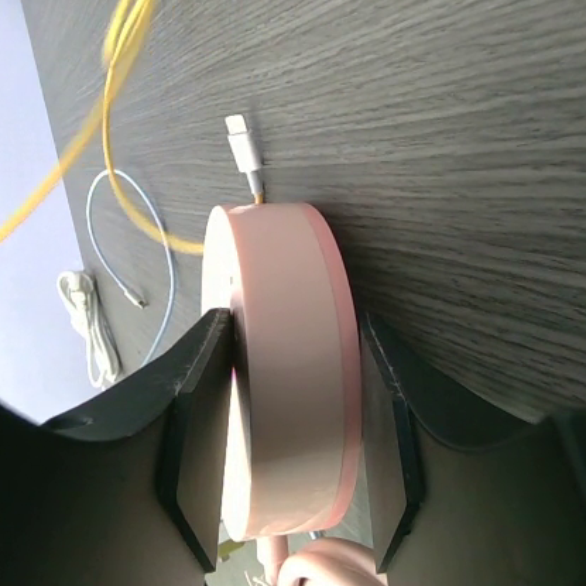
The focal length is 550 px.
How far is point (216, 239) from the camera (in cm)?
17.1
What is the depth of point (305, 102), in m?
0.167
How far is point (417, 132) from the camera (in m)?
0.127
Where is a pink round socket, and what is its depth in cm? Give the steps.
Position in the image: (271, 267)
Endpoints: (268, 204), (300, 531)
Size in the image = √((300 − 268)² + (531 − 204)²) = 329 px
Physical size ≈ 8.7 cm
Distance from the camera = focal length × physical size / size in the image = 550 × 8.7 / 329 = 14.5 cm
